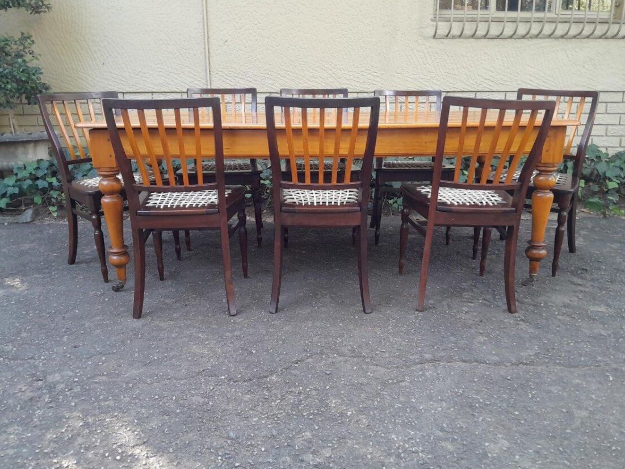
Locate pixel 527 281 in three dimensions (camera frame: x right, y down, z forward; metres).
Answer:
(1.17, 0.26, 2.75)

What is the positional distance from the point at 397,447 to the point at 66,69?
167 inches

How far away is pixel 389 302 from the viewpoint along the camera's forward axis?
2540mm

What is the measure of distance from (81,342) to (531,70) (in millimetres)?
4086

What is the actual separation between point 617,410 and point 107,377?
1801 mm

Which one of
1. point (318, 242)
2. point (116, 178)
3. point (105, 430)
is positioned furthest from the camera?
point (318, 242)

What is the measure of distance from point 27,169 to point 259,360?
10.8ft

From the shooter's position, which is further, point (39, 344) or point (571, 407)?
point (39, 344)

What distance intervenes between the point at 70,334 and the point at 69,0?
10.8 ft

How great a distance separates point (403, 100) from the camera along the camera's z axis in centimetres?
446

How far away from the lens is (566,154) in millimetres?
3095

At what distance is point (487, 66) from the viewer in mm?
4381

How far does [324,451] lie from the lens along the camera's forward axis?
4.98ft

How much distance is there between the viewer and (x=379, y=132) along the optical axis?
2.49 meters

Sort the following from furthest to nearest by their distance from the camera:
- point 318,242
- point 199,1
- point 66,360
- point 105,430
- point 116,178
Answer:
point 199,1 > point 318,242 > point 116,178 > point 66,360 > point 105,430

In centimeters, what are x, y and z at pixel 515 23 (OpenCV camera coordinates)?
(173, -180, 431)

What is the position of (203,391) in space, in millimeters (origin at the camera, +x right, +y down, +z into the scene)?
(-389, 560, 1819)

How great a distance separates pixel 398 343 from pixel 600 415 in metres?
0.77

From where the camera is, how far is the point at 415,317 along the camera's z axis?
2.38m

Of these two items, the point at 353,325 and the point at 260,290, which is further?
the point at 260,290

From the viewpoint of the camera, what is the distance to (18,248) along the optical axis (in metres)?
3.49

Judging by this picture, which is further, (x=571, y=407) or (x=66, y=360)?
(x=66, y=360)

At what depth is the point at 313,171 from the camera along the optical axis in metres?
3.30
